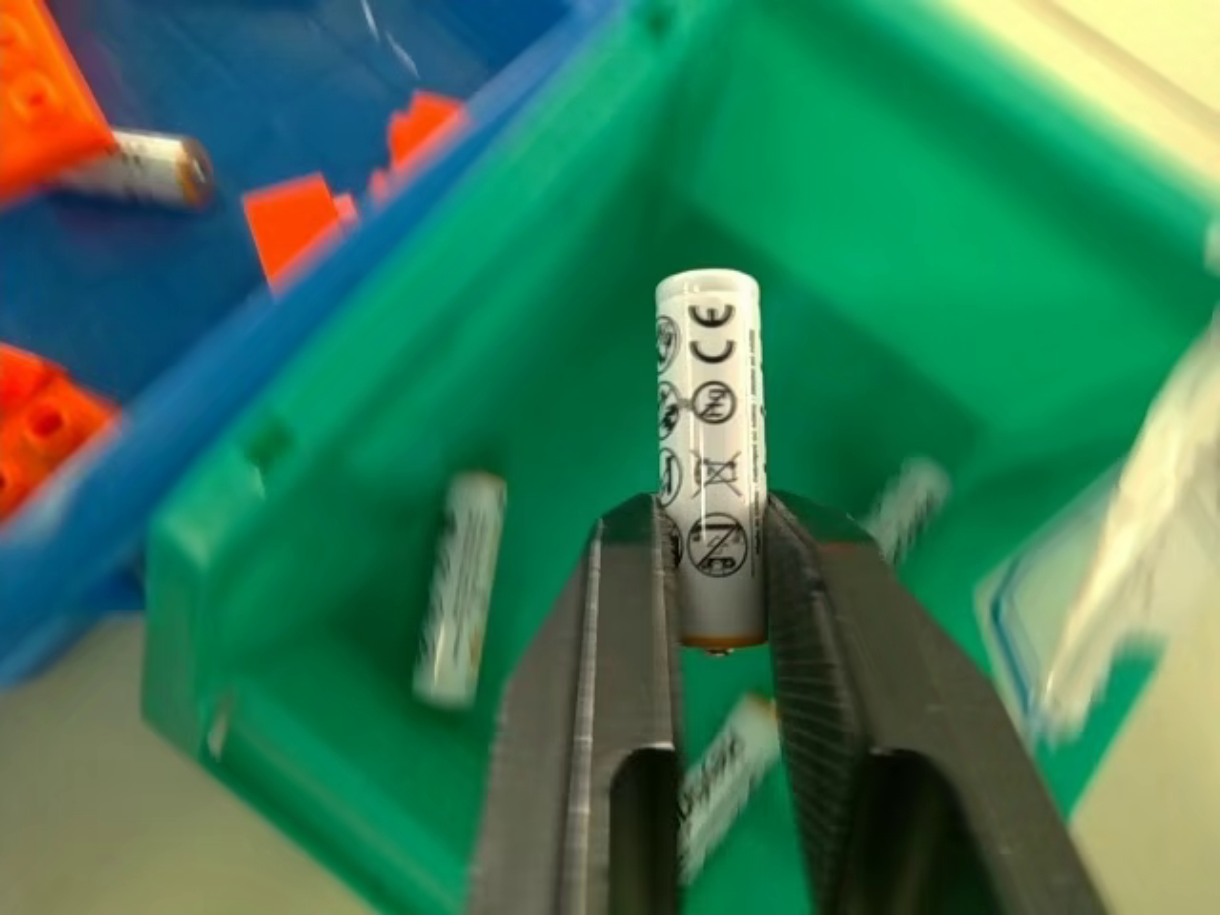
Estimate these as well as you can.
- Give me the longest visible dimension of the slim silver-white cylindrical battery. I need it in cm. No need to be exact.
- 5 cm
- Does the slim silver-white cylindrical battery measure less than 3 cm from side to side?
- yes
